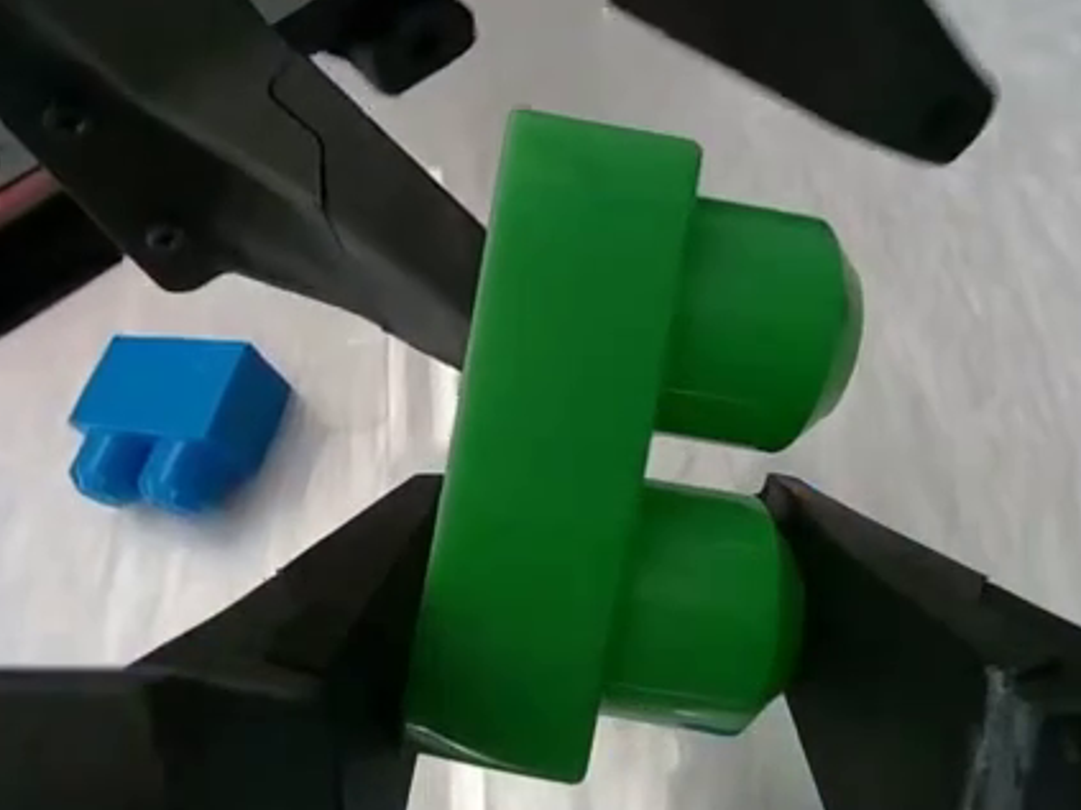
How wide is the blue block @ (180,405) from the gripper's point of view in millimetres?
Probably around 71mm.
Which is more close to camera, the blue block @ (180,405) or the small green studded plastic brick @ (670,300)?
The small green studded plastic brick, it seems.
